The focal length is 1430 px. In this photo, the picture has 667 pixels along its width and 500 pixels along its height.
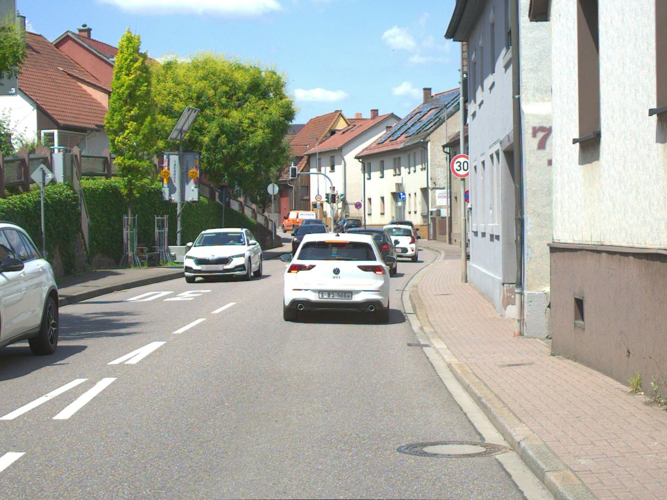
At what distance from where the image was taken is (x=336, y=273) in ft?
73.6

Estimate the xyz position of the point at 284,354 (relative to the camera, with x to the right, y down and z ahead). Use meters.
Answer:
(-0.61, 1.29, 17.64)

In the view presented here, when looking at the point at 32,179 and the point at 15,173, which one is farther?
the point at 32,179

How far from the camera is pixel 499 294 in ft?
90.8

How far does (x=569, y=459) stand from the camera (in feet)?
29.9

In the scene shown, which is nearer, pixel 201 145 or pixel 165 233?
pixel 165 233

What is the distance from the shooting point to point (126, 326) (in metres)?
22.4

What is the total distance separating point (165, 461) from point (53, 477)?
3.16ft

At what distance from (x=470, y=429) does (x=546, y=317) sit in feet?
29.0

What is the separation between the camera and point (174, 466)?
931 centimetres

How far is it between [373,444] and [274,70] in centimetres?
5395

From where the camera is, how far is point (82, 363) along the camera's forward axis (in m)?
16.2

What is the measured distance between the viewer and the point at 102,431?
1075cm

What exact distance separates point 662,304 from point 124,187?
36.6 meters

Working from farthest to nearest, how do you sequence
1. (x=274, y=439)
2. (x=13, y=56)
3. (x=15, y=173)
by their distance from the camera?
(x=15, y=173) > (x=13, y=56) > (x=274, y=439)

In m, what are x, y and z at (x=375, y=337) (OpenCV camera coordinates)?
(0.60, 1.26, 20.66)

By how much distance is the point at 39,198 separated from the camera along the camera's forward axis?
32642 millimetres

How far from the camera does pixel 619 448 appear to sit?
9.43 m

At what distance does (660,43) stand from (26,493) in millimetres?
6270

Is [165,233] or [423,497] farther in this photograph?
[165,233]

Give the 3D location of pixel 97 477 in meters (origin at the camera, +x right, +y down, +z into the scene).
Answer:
(-1.47, 1.41, 8.91)

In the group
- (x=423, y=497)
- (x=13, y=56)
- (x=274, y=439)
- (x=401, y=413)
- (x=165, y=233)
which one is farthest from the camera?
(x=165, y=233)

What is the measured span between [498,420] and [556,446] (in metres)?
2.01
